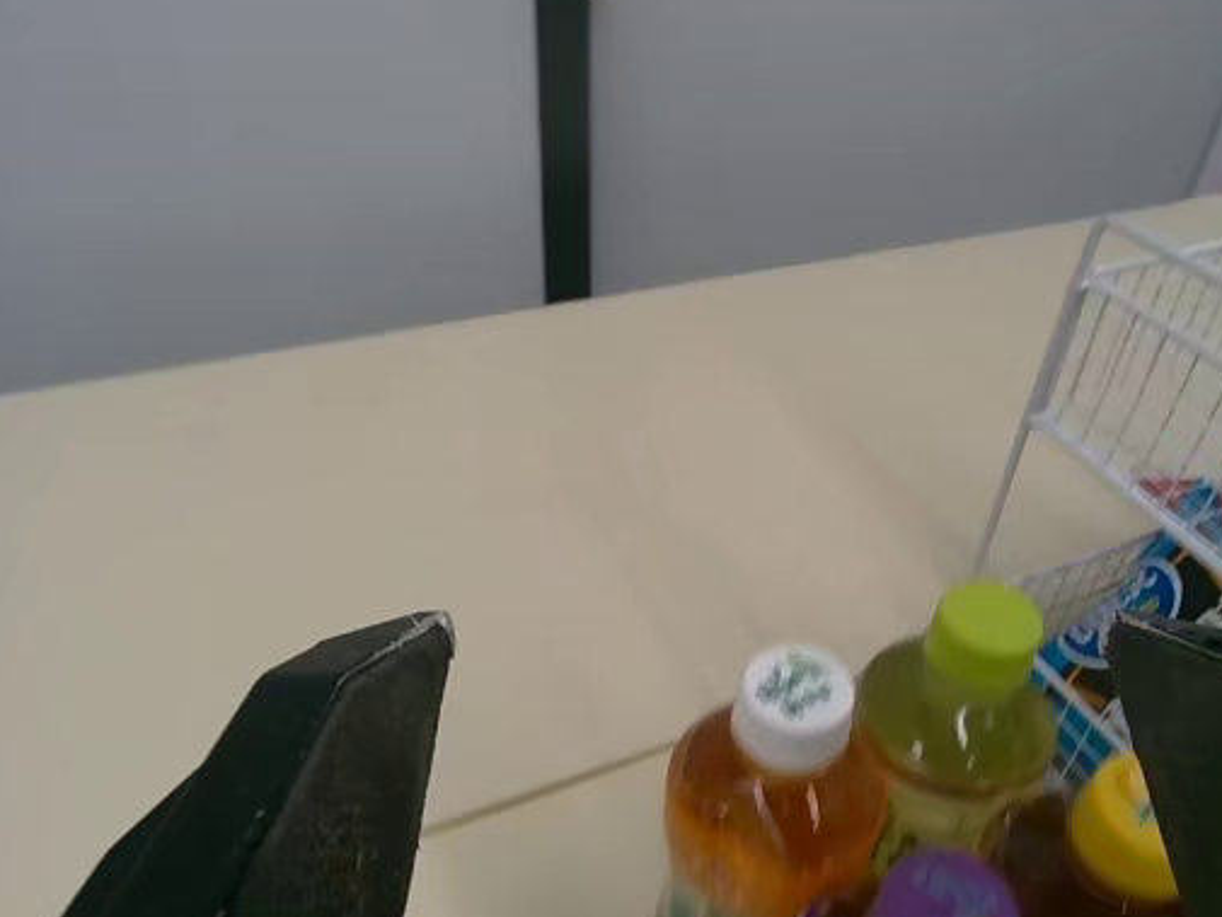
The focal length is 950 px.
How must the white cap seen at [794, 710] translate in the camera frame (left/right, up/down, forward/back) to arrive where the yellow cap seen at [1116, 838] is?

right by 69 mm, down by 25 mm, back by 21 mm

Can you tell me if the yellow cap seen at [1116, 838] is right or left of the orange bottle seen at [777, 806] in this shot?

right

In this gripper camera view, is the white cap seen at [794, 710] narrow enough to fit between fingers that open to 17 mm?

no

